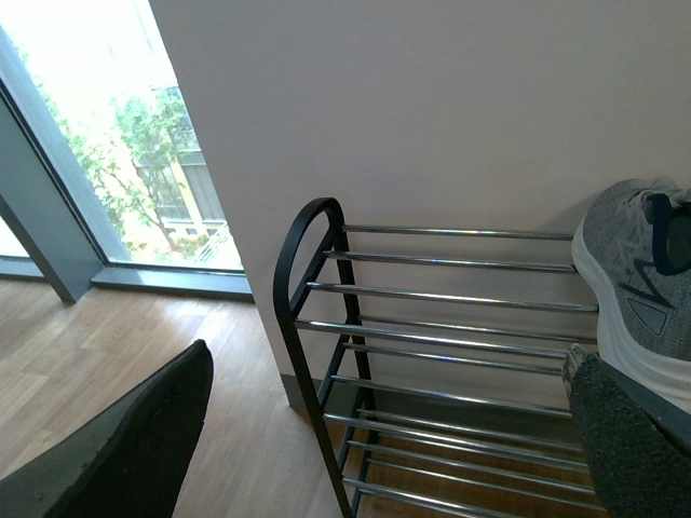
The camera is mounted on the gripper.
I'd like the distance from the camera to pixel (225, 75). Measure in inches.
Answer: Roughly 19.8 inches.
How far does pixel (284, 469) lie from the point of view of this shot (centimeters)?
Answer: Roughly 87.0 centimeters.
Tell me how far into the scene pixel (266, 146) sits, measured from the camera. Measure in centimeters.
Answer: Roughly 54.7 centimeters.
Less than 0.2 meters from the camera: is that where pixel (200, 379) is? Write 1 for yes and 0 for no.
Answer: 1
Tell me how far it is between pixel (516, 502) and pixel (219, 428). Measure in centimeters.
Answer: Roughly 63.4 centimeters.
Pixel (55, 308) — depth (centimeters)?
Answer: Roughly 150.0 centimeters.
